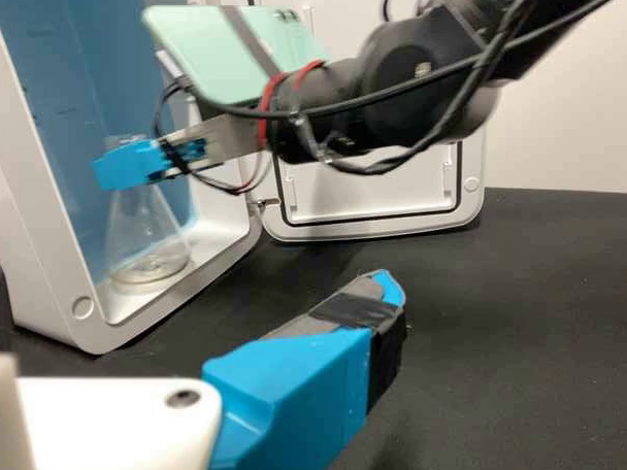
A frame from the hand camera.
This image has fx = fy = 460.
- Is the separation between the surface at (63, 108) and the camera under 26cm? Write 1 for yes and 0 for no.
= 0
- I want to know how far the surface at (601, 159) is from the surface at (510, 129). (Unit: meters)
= 0.117
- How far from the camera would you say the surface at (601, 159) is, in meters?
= 0.606
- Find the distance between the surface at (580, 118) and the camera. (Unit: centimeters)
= 59.9
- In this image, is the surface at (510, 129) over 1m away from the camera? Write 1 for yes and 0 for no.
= 0
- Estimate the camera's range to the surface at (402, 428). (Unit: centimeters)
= 29.9
